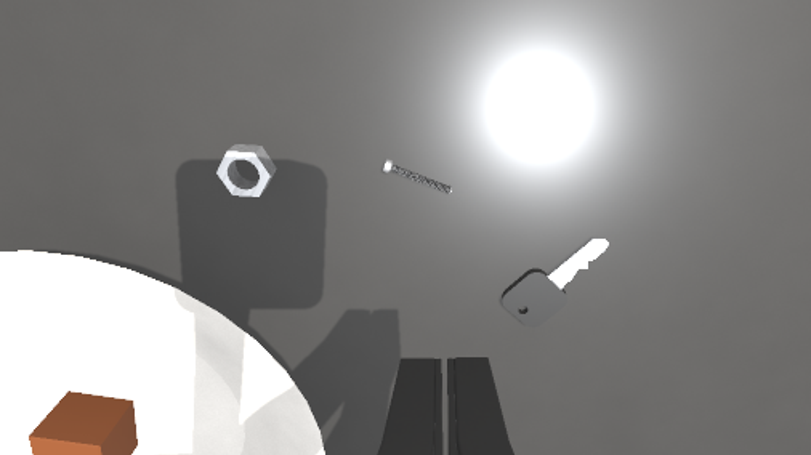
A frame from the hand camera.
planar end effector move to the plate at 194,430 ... 11.4 cm to the left; 10.6 cm down.
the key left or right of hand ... Right.
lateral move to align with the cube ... 14.4 cm to the left.
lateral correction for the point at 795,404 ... Right.
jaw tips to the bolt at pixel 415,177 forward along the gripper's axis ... 9.5 cm.
